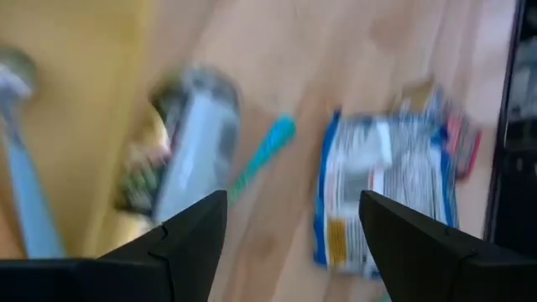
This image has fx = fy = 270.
Q: how far are the fingertips from the teal-handled utensil at x=280, y=135? (in m) Digits only.
0.124

